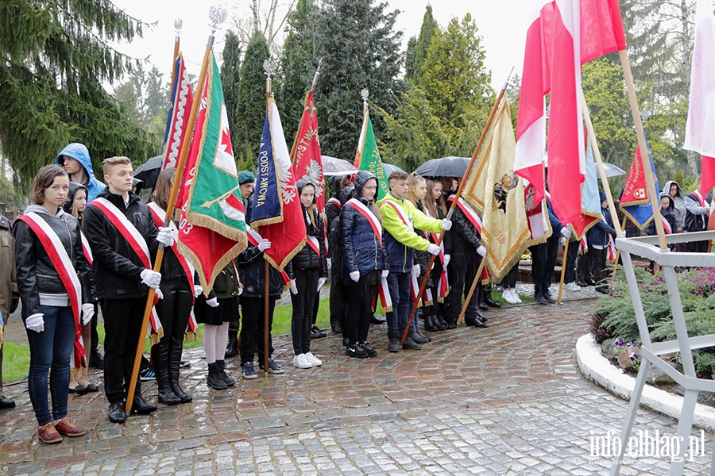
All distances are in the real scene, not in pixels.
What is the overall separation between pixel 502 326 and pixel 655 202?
21.2 ft

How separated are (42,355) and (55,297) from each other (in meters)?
0.45

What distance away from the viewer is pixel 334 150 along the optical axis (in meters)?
23.5

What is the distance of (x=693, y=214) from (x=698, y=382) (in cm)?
1157

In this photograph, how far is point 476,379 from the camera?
19.6ft

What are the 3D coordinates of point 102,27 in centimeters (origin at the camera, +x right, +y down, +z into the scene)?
(-569, -471, 1358)

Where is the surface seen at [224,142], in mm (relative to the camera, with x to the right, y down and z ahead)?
(-1221, -879, 5578)

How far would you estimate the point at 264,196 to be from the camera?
6.16m

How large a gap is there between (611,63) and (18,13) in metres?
25.8

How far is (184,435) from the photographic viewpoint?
4676mm

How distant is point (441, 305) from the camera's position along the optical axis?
898 centimetres

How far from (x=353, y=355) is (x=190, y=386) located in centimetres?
192

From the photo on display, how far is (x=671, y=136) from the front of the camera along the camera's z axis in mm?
30156

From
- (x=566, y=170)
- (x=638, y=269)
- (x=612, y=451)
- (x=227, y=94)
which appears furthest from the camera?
(x=227, y=94)

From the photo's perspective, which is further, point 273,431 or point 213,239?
point 213,239

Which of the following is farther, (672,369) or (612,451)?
(612,451)

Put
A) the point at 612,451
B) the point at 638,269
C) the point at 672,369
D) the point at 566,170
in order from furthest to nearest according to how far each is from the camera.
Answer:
1. the point at 638,269
2. the point at 612,451
3. the point at 566,170
4. the point at 672,369

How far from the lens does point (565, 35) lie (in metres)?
2.82

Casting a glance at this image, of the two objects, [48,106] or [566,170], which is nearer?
[566,170]

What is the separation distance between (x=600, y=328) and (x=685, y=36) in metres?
22.9

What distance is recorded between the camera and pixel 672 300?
2.17 metres

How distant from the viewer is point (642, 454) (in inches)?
161

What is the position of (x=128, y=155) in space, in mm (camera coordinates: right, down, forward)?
(-5263, -1888, 13953)
